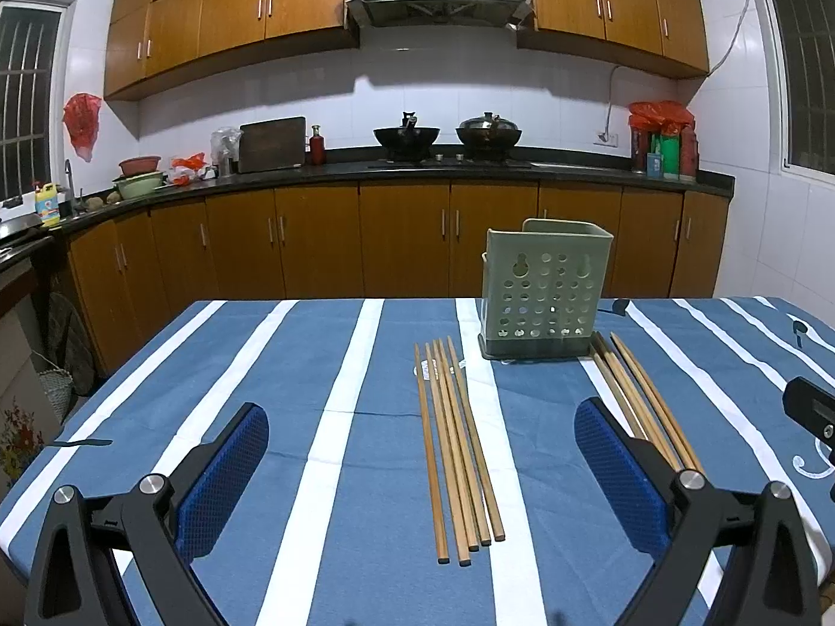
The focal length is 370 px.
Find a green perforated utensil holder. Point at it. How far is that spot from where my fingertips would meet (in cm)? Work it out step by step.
Where the fingertips would meet: pixel (420, 393), depth ≈ 13.1 cm
Green perforated utensil holder: pixel (546, 292), depth ≈ 36.8 cm
Forward = object depth − fingertip depth = 36.8 − 13.1 = 23.7 cm
Right of the fingertips ≈ 12.9 cm
Down from the fingertips ≈ -3.9 cm
Distance = √(forward² + right² + down²) = √(23.7² + 12.9² + (-3.9)²) = 27.3 cm
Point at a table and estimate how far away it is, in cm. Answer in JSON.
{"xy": [304, 508], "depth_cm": 21.6}
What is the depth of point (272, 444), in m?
0.273
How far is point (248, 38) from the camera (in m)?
1.355
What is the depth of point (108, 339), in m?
1.224
